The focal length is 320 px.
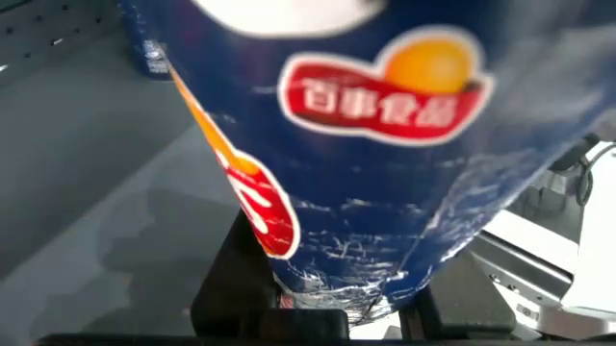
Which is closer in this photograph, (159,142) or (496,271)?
(159,142)

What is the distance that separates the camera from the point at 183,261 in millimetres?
224

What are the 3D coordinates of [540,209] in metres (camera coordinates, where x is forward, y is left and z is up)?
(0.409, -0.306, -0.040)

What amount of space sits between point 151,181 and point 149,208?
2.4cm

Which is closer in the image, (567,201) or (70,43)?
(70,43)

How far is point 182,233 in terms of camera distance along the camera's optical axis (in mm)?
234

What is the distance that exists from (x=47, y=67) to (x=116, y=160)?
12.6 cm

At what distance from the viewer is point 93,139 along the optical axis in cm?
25.7

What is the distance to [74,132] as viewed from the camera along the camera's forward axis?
0.256 metres

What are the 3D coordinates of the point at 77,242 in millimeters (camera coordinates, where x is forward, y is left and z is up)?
(215, 158, -44)

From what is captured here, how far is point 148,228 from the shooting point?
0.756 ft

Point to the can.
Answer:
[386, 144]

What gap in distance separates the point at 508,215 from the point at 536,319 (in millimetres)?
122

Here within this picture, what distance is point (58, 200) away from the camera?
226 millimetres

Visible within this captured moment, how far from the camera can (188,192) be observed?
0.251 meters

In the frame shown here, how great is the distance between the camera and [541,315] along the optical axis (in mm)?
353

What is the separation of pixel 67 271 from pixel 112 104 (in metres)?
0.148

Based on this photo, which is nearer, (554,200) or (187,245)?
(187,245)
